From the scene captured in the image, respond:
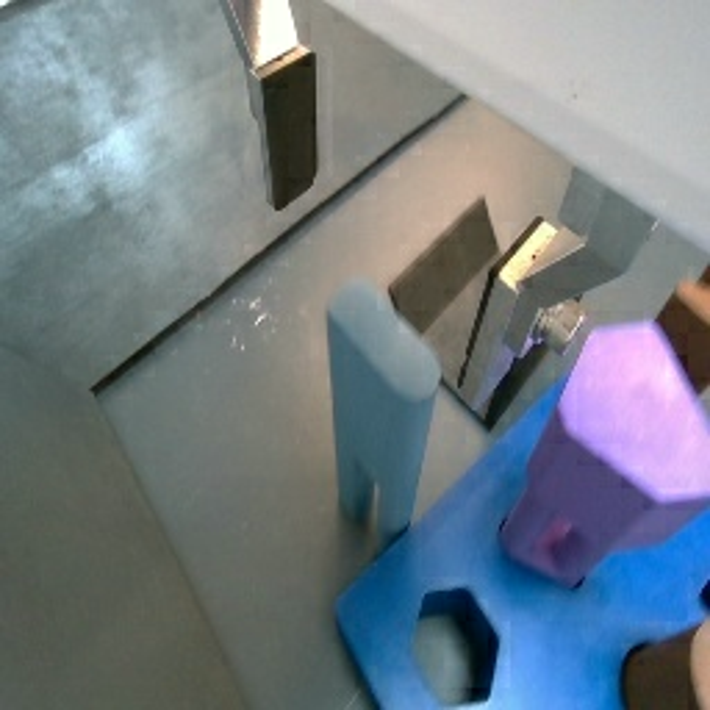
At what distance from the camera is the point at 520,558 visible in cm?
22.7

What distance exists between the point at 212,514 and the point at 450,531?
160 millimetres

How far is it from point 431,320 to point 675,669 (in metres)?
0.23

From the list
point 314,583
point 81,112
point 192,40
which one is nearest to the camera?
point 314,583

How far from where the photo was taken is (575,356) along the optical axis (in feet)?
1.15

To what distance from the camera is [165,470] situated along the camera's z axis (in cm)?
31.1

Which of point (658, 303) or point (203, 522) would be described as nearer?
point (203, 522)

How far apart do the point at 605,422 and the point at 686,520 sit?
40 mm

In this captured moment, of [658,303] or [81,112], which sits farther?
[658,303]

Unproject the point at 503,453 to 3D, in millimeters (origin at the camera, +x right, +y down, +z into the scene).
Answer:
(93, 43, 258)

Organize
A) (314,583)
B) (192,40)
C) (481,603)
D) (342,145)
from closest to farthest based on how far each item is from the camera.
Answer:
(481,603) → (314,583) → (192,40) → (342,145)

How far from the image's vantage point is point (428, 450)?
314 millimetres

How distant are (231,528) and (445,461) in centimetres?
15.2

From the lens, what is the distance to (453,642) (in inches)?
10.13

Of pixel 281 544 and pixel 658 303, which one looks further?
pixel 658 303

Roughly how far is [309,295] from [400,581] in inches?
8.36

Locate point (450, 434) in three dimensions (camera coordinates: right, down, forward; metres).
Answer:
(0.077, 0.042, 0.320)

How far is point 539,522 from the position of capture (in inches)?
7.83

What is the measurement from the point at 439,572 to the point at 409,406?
0.10 metres

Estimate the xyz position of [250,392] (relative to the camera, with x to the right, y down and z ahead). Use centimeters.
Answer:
(-7.5, 2.0, 34.0)

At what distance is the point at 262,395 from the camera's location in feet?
1.11

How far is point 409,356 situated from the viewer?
16.6 centimetres

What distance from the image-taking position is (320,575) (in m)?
0.28
